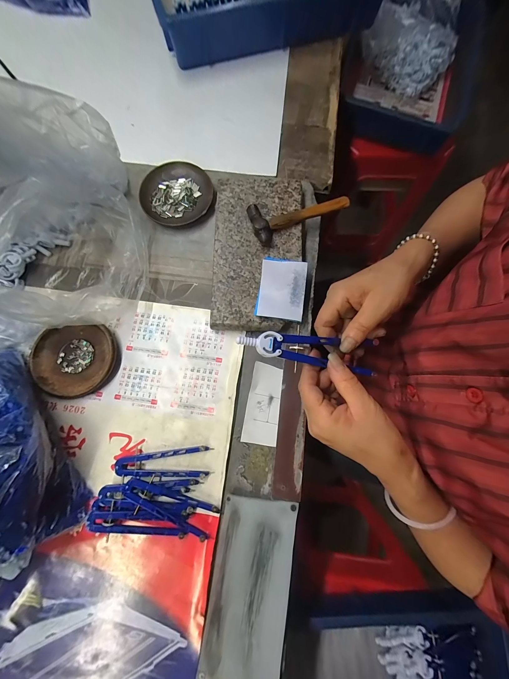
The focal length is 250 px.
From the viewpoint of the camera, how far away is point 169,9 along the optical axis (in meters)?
0.516

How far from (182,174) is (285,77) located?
301 millimetres

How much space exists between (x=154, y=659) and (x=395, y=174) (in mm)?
1028

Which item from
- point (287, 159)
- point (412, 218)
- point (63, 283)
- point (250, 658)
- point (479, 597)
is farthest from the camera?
point (412, 218)

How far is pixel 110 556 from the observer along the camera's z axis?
1.042 ft

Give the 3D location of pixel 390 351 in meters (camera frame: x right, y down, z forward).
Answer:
(0.186, 0.016, 0.341)

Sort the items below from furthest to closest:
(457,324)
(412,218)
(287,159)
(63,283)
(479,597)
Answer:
(412,218) > (287,159) > (63,283) > (479,597) > (457,324)

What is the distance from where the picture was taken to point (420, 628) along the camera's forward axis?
0.393 meters

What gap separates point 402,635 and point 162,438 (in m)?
0.488

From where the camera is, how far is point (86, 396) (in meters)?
0.358

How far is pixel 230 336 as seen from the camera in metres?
0.372

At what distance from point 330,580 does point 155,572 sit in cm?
34.6

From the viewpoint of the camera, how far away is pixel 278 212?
15.33 inches

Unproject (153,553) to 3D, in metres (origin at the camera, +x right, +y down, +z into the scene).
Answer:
(-0.129, 0.273, 0.318)

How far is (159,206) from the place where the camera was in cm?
41.1

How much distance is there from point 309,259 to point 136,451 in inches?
14.79

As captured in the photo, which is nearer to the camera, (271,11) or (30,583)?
(30,583)

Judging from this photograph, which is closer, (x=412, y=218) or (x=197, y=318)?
(x=197, y=318)

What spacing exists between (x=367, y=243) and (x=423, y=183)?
0.246m

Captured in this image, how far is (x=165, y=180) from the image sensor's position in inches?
16.62

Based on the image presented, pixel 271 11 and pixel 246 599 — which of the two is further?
pixel 271 11

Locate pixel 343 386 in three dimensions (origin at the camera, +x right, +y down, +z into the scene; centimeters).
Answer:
(8.4, 4.5, 23.6)

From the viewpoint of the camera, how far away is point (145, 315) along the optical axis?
382 millimetres
